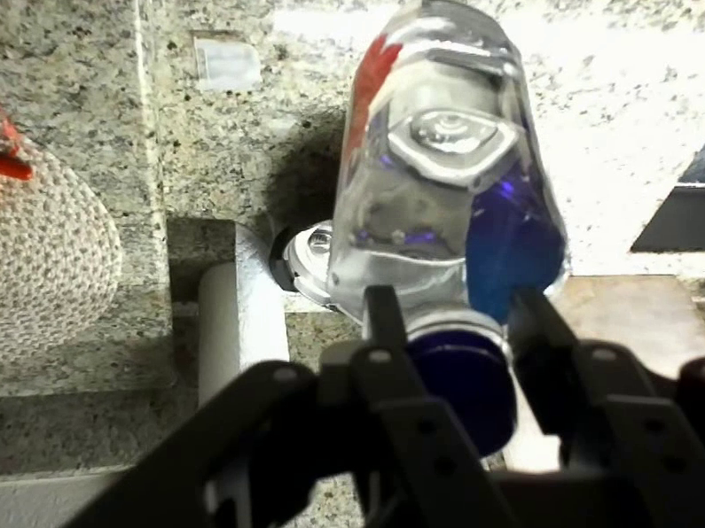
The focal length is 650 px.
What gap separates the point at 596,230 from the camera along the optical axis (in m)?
0.944

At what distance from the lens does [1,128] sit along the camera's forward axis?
1.672ft

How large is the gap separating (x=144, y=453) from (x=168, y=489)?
76.0cm

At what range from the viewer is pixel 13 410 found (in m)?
0.787

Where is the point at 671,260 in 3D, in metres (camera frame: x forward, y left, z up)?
(1.040, -0.505, 0.006)

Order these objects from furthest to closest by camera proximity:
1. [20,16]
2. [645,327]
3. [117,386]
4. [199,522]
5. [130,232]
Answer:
1. [645,327]
2. [117,386]
3. [130,232]
4. [20,16]
5. [199,522]

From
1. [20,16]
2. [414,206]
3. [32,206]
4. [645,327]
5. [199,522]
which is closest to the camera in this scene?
[199,522]

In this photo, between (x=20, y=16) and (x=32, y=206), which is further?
(x=32, y=206)

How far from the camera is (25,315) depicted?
2.233 feet

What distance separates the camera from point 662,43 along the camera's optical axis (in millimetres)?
712

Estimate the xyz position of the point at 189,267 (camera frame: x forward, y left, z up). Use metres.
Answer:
(0.842, 0.213, -0.004)

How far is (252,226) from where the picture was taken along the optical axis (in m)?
0.804

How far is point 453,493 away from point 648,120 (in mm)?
814

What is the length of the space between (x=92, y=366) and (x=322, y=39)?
46.7 centimetres

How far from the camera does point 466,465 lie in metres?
0.090

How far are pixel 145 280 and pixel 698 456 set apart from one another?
642mm

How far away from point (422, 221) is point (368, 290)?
3.1cm

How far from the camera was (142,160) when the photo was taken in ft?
1.842

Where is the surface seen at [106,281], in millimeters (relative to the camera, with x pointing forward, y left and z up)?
(663, 252, -18)

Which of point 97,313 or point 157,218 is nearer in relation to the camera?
point 157,218

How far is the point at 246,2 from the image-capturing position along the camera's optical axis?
59.0cm

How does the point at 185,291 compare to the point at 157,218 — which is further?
the point at 185,291

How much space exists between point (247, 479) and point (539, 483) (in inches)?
1.74
